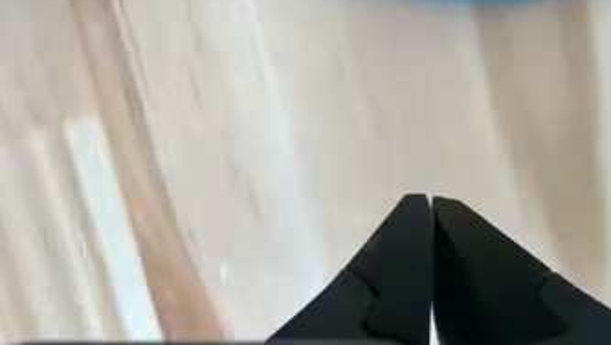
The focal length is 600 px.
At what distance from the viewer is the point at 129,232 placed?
15.6cm

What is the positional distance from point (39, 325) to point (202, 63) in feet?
0.254

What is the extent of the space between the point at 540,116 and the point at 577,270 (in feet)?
0.134

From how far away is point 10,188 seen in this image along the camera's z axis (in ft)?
0.520

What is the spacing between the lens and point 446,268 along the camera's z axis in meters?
0.085

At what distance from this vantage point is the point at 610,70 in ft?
0.458

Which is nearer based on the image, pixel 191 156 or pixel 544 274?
pixel 544 274

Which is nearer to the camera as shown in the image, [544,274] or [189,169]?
[544,274]

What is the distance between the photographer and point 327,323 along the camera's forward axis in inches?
2.49

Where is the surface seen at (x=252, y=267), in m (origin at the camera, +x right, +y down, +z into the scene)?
(-0.013, 0.023, 0.154)

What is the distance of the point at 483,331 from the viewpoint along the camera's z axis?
7.1cm

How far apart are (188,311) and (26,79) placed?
0.070 meters

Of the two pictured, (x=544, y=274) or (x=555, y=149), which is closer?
(x=544, y=274)

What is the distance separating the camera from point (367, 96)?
0.481 ft

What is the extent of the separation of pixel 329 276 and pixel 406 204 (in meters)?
0.058

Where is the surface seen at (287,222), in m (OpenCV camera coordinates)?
(-0.004, 0.012, 0.152)

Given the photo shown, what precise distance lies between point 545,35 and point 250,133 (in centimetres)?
7.8

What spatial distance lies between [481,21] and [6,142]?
0.122 metres

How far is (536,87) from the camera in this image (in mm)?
142

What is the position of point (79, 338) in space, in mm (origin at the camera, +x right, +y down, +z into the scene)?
(-55, 41, 161)

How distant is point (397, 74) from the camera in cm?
14.5
